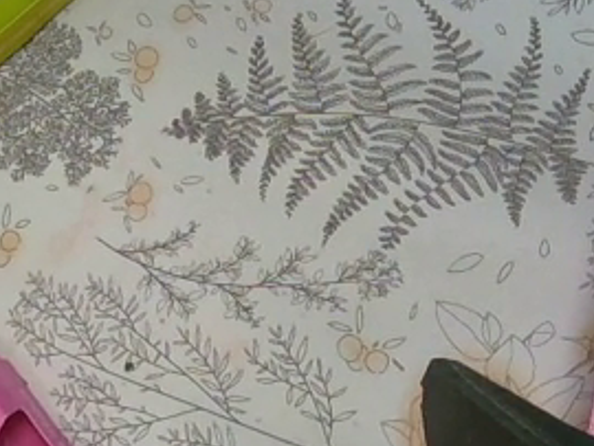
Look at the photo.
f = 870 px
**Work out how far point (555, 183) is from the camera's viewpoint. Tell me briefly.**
12.2 in or so.

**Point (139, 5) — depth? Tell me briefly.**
Around 14.6 in.

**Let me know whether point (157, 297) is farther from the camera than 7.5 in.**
Yes

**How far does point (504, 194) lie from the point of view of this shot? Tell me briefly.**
The depth is 12.3 in.

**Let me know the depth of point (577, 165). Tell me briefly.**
Around 12.2 in.

